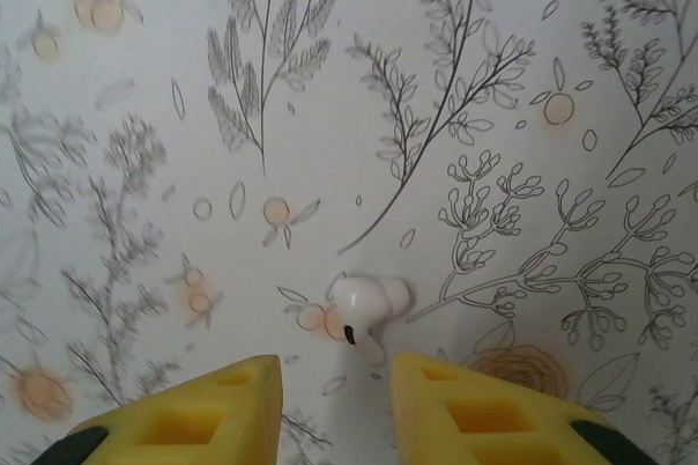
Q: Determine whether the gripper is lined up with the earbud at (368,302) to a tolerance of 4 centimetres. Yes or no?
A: yes
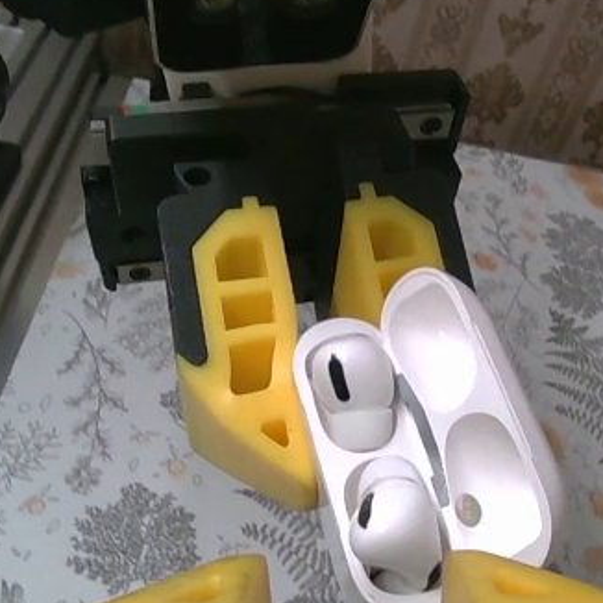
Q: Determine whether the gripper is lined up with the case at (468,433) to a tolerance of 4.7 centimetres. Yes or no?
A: yes
